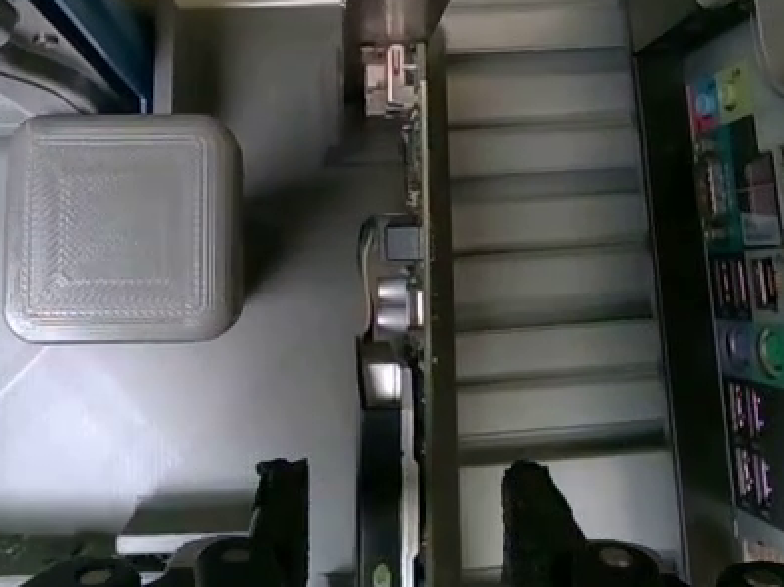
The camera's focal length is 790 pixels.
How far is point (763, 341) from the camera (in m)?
0.206
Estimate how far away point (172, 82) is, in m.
0.203
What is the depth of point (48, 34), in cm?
15.1
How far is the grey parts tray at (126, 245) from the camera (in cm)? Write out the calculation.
True span ≈ 2.9 cm
Edge pixels: (6, 229), (239, 229)
Apparent span = 239 - 6 = 233 px
Depth = focal length * true span / apparent span = 790 * 2.9 / 233 = 9.8 cm
